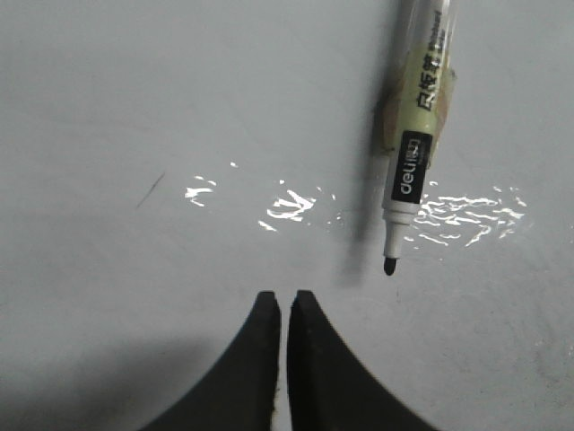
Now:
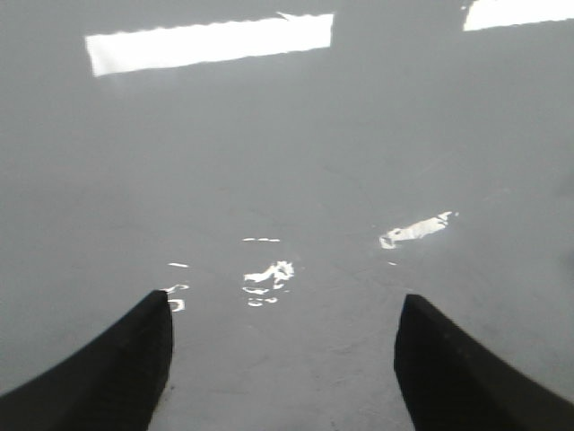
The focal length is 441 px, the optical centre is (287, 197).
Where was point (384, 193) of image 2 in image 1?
[533, 101]
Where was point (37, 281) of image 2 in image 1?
[191, 42]
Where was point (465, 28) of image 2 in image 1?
out of view
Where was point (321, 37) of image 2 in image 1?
out of view
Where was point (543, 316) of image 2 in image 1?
out of view
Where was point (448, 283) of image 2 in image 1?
[556, 216]
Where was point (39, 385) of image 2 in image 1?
on the gripper
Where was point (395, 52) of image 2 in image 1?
out of view
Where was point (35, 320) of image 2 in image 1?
[179, 79]
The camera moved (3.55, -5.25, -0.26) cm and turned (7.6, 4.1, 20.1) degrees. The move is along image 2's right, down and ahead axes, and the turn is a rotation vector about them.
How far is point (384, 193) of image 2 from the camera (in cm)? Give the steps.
In image 1: (533, 101)
Lens distortion: small
With the camera's turn undone = (533, 101) rotated by (-7.6, -4.1, -20.1) degrees = (453, 94)
Parallax in y = 94 − 193 = -99 px
Pixels from centre = 94 − 197 = -103 px
Depth = (focal length × move down − pixels from centre × move ahead) / parallax = (441 × (-5.25) − (-103) × (-0.26)) / (-99) = (-2315.25 − 26.78) / (-99) = -2342.03 / (-99) = 23.7 cm
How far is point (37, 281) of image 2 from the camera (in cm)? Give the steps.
In image 1: (191, 42)
Lens distortion: small
With the camera's turn undone = (191, 42) rotated by (-7.6, -4.1, -20.1) degrees = (124, 148)
Parallax in y = 148 − 281 = -133 px
Pixels from centre = 148 − 197 = -49 px
Depth = (focal length × move down − pixels from centre × move ahead) / parallax = (441 × (-5.25) − (-49) × (-0.26)) / (-133) = (-2315.25 − 12.74) / (-133) = -2327.99 / (-133) = 17.5 cm
